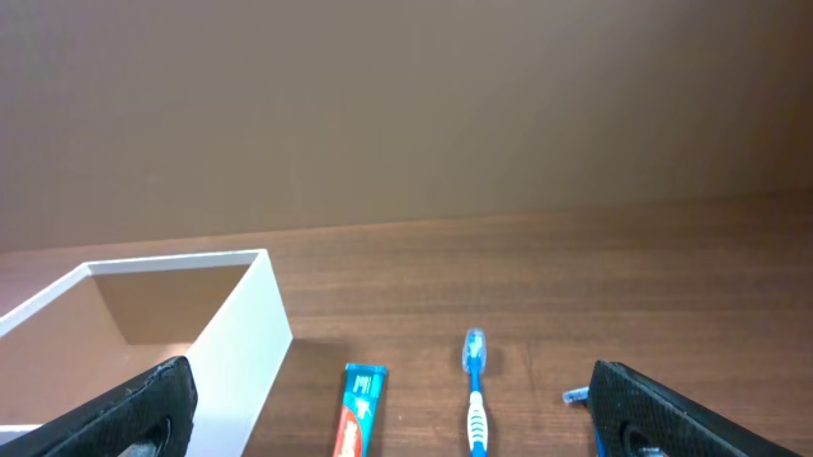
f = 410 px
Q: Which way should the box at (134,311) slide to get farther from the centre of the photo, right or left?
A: left
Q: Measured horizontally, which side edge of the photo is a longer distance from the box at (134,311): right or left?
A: right
